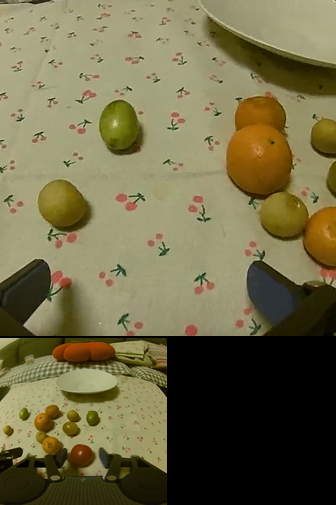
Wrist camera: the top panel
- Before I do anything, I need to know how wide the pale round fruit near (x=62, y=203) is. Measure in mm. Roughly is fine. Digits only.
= 30
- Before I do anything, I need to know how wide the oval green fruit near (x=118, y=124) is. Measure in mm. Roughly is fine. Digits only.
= 27
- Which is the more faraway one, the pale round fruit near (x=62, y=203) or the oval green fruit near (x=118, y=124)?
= oval green fruit
